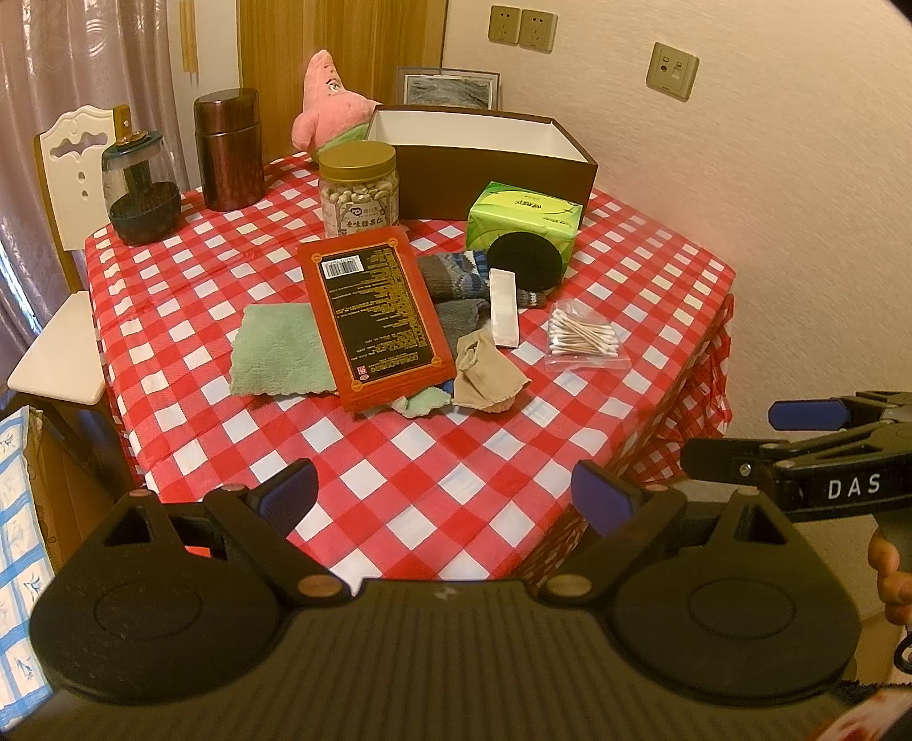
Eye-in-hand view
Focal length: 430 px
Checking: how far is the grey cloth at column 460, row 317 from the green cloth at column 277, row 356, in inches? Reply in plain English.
The real-world distance between the grey cloth at column 460, row 317 and the green cloth at column 277, row 356 is approximately 7.4in.
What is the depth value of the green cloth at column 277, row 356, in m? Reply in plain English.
Seen from the camera, the green cloth at column 277, row 356 lies at a depth of 0.358m.
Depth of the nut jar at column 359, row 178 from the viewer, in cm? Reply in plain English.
The camera sees the nut jar at column 359, row 178 at a depth of 44.0cm.
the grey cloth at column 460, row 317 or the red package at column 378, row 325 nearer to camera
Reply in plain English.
Between the grey cloth at column 460, row 317 and the red package at column 378, row 325, the one more in the foreground is the red package.
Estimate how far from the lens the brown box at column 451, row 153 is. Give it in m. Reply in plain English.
Looking through the camera, the brown box at column 451, row 153 is about 0.531m away.
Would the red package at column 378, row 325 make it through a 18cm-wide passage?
yes
